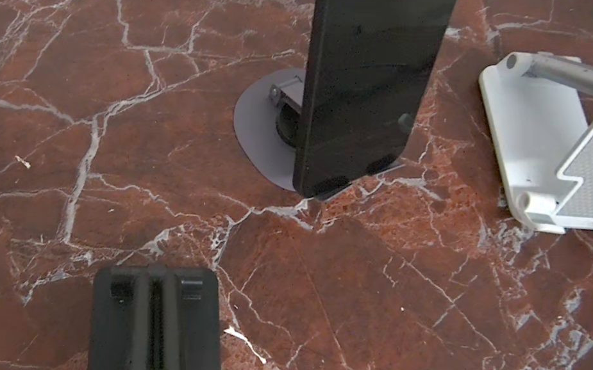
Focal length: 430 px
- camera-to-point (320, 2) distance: 179 millimeters.
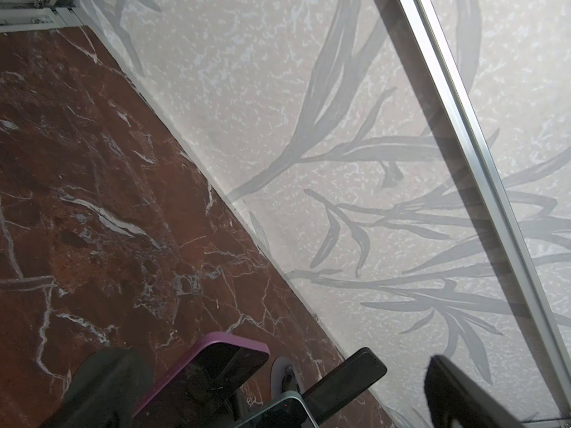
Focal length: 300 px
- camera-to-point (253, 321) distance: 498 millimeters.
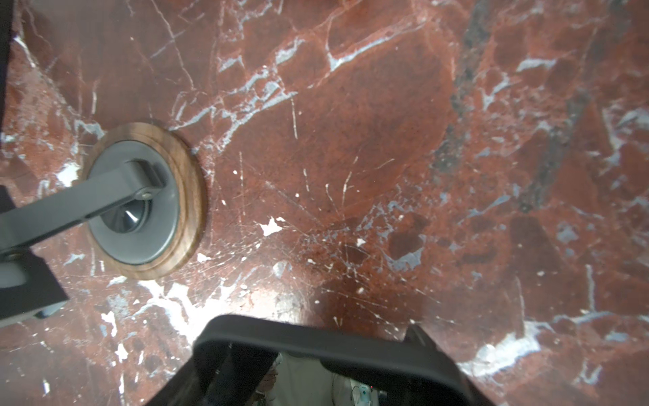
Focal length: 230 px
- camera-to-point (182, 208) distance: 135 millimeters.
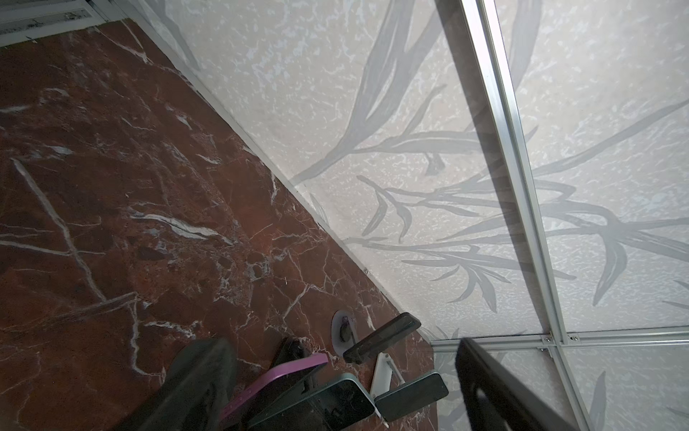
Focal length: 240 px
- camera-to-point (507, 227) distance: 519 millimeters.
